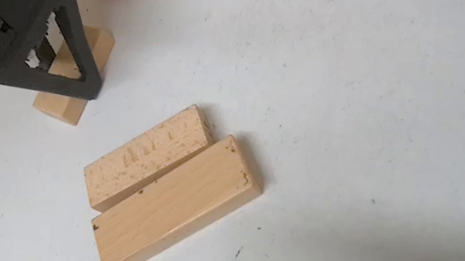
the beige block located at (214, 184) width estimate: 3.2 cm
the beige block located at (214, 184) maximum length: 9.0 cm
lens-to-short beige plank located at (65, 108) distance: 28.2 cm
